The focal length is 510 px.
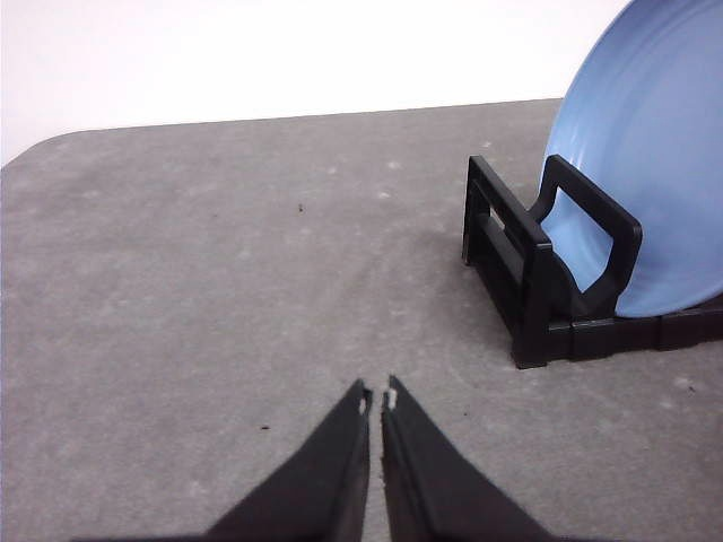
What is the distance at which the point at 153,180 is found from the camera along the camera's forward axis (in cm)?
53.6

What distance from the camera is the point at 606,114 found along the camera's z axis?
0.353m

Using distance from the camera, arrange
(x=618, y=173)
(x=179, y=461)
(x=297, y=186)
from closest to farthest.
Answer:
1. (x=179, y=461)
2. (x=618, y=173)
3. (x=297, y=186)

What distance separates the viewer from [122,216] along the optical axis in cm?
46.8

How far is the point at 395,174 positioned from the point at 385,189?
36 mm

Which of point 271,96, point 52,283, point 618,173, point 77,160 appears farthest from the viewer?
point 271,96

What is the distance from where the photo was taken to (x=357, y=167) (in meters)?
0.541

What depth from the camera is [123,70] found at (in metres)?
0.656

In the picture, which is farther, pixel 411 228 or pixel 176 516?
pixel 411 228

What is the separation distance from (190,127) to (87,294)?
14.97 inches

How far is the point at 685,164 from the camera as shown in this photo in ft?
0.946

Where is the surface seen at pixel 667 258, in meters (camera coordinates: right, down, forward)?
(0.162, -0.007, 0.287)

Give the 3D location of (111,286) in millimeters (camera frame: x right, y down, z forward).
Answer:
(-192, 12, 373)

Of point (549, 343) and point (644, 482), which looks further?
point (549, 343)

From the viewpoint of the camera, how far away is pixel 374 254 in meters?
0.394

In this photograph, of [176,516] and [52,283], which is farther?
[52,283]

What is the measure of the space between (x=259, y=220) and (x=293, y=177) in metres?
0.093

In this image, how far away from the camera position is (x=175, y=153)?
60.4 cm

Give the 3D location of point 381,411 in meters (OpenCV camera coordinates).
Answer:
(0.001, 0.029, 0.107)

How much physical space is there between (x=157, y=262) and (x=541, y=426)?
0.989 feet

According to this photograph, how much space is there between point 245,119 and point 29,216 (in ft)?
1.008

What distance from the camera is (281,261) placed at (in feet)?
1.287

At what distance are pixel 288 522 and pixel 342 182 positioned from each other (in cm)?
45.8
